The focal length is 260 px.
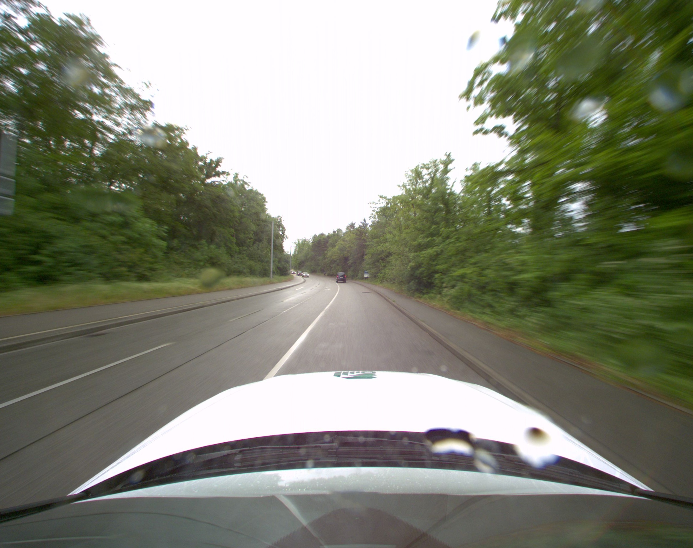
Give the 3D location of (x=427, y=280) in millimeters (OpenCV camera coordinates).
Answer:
(4289, 447, 14559)

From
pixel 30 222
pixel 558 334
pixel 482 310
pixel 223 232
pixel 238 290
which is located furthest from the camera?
pixel 223 232

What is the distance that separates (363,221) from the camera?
52.8 m

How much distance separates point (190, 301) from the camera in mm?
13128

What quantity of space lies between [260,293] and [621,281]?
1915 cm

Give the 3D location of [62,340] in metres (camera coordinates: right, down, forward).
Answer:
(-6.94, 1.60, 6.22)

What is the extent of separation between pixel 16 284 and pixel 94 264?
317 cm

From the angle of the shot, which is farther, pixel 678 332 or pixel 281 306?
pixel 281 306

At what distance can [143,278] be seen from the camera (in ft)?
52.3

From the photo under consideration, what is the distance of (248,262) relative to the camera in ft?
104

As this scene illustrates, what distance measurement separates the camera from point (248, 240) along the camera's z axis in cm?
4063

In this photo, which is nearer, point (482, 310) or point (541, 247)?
point (541, 247)

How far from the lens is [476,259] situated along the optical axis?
10316mm

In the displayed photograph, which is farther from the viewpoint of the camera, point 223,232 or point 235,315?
point 223,232

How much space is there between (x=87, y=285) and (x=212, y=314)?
586 centimetres

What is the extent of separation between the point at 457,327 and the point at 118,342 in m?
8.04

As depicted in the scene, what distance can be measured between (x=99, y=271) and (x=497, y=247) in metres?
17.3

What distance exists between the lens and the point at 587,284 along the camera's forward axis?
5186 millimetres

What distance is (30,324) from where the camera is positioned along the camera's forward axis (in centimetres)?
684

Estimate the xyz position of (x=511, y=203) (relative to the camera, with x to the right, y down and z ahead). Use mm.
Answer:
(8626, -3641, 13958)

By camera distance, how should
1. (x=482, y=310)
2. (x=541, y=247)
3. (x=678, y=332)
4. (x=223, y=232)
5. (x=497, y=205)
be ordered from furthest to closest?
(x=223, y=232) → (x=497, y=205) → (x=482, y=310) → (x=541, y=247) → (x=678, y=332)

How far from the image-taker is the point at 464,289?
8.80 meters

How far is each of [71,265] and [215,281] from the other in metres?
8.51
